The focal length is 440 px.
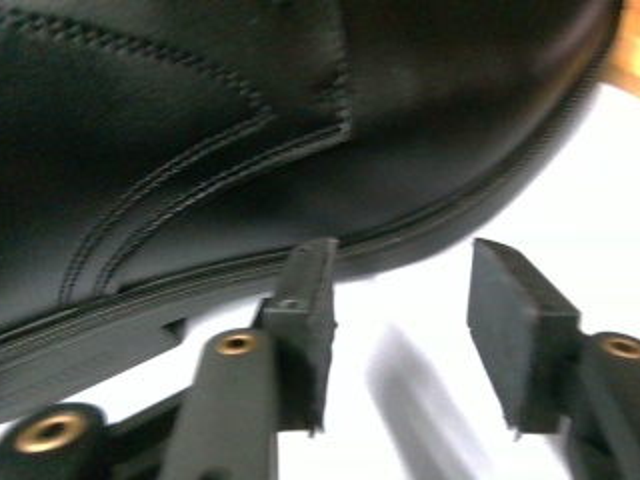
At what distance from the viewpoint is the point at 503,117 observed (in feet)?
0.423

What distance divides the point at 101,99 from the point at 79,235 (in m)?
0.032

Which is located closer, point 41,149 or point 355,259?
point 41,149

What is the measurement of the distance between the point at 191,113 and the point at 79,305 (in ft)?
0.194

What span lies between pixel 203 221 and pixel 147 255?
0.055 ft

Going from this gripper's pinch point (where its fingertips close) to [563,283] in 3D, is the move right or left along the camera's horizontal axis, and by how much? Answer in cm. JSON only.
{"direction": "right", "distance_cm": 5.7}

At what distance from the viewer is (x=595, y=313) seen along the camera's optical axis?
12.2cm

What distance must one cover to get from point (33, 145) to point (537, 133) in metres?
0.142

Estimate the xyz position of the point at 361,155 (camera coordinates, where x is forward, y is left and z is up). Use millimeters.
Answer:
(114, -11, 22)

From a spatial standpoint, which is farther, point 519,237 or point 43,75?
point 519,237

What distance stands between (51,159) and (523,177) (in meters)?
0.134

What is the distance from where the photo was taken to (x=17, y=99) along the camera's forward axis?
86 mm

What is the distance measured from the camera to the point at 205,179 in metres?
0.105

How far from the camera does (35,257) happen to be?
0.104 meters

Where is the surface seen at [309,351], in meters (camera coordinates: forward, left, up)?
(0.071, 0.002, -0.018)

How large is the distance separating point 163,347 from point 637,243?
15.4cm

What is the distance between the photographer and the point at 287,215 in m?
0.118

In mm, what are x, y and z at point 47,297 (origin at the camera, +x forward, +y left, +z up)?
(113, 67, -14)

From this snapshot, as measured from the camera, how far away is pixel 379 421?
0.121 metres

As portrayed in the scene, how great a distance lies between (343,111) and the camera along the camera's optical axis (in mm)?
107

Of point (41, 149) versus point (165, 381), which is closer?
point (41, 149)

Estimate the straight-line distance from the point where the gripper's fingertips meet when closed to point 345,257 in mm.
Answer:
18

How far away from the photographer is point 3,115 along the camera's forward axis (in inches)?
3.40

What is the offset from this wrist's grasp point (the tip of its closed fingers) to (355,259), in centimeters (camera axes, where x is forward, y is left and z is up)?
(1.9, 0.8, 0.1)

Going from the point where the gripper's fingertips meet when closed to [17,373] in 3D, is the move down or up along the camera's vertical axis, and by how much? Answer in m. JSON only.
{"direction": "down", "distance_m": 0.029}
